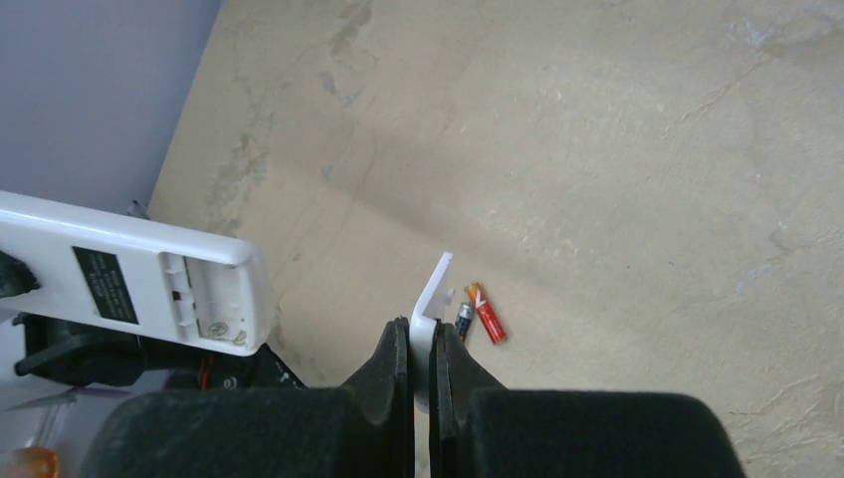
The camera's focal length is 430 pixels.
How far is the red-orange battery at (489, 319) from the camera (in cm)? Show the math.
Real size ≈ 4.2 cm
Opposite edges: (471, 285), (500, 341)
Apparent size = √((500 − 471)² + (341 − 285)²) = 63 px
Depth = focal length × real size / apparent size = 430 × 4.2 / 63 = 28.7 cm
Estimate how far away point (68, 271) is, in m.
0.164
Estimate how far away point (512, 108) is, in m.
0.308
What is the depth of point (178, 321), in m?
0.174
